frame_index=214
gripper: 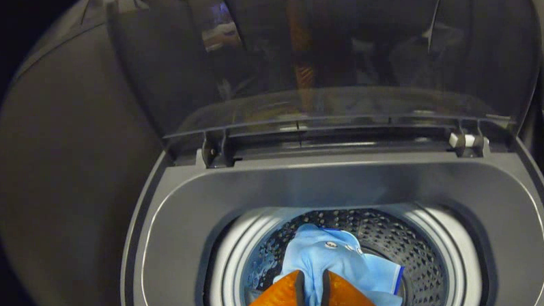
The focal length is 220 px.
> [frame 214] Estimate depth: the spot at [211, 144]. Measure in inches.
8.9
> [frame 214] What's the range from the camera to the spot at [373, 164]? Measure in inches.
5.4
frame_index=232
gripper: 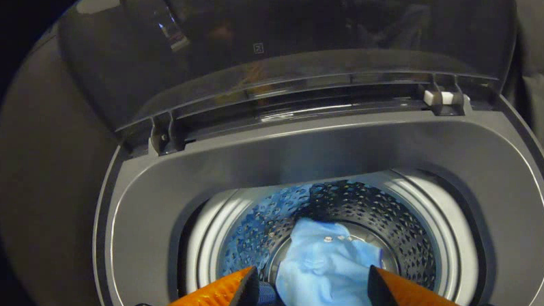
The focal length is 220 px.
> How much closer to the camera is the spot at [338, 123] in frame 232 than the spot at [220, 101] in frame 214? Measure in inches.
3.4
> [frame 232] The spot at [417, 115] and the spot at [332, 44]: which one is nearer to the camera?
spot at [417, 115]
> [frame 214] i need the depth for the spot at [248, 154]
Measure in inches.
8.7
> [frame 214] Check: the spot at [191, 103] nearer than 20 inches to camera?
Yes
